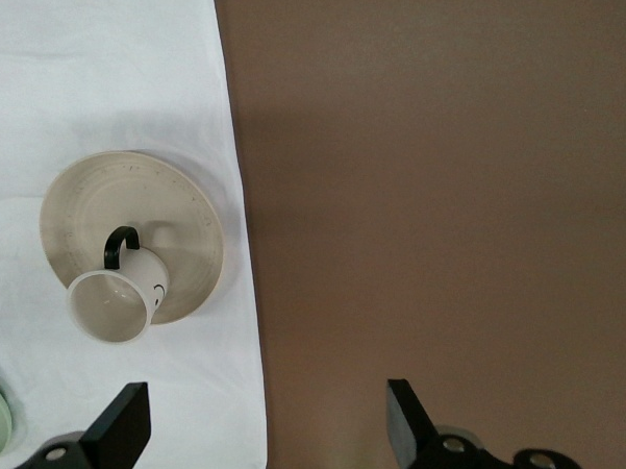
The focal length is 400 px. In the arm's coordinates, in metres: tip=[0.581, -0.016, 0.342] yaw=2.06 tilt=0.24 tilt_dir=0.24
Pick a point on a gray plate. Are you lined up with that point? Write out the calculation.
Gray plate: pixel (83, 198)
Spot straight below the gripper: (300, 193)
Offset right in the picture ≈ -0.262 m
Offset up in the picture ≈ -0.002 m
Picture right, in the arm's axes = (cos(yaw), sin(yaw)) = (cos(2.06), sin(2.06)) = (-0.470, 0.883)
Picture up, in the arm's axes = (-sin(yaw), cos(yaw)) = (-0.883, -0.470)
Move = offset right × picture right + offset up × picture up = -0.262 × (-0.470, 0.883) + (-0.002) × (-0.883, -0.470) = (0.125, -0.230) m
New position = tip + move = (0.581, -0.016) + (0.125, -0.230) = (0.706, -0.246) m
Distance to move = √(0.125² + (-0.230)²) = 0.262 m
Lined up (within 0.02 m)? 0.262 ≥ 0.02, so no
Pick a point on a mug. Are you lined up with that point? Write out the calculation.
Mug: pixel (116, 301)
Spot straight below the gripper: (300, 193)
Offset right in the picture ≈ -0.243 m
Offset up in the picture ≈ -0.142 m
Picture right, in the arm's axes = (cos(yaw), sin(yaw)) = (cos(2.06), sin(2.06)) = (-0.470, 0.883)
Picture up, in the arm's axes = (-sin(yaw), cos(yaw)) = (-0.883, -0.470)
Move = offset right × picture right + offset up × picture up = -0.243 × (-0.470, 0.883) + (-0.142) × (-0.883, -0.470) = (0.240, -0.148) m
New position = tip + move = (0.581, -0.016) + (0.240, -0.148) = (0.821, -0.164) m
Distance to move = √(0.240² + (-0.148)²) = 0.282 m
Lined up (within 0.02 m)? 0.282 ≥ 0.02, so no
